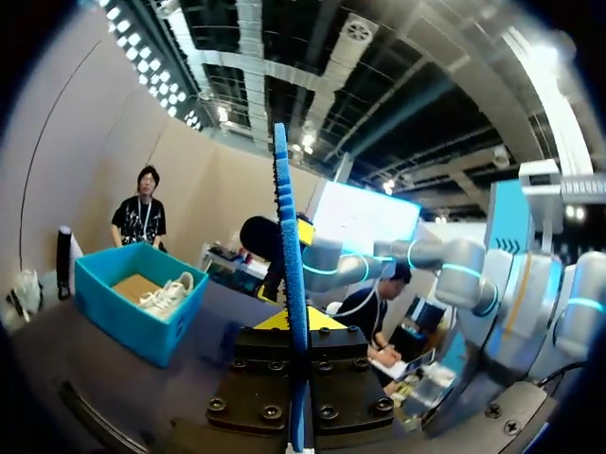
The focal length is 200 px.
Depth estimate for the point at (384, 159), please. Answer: 18.7 ft
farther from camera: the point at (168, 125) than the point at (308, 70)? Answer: no
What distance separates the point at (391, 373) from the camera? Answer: 3.0 ft
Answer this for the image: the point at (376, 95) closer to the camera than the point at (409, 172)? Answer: yes
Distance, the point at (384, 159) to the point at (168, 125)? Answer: 19.4 ft
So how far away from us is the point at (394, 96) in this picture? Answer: 11.4 ft
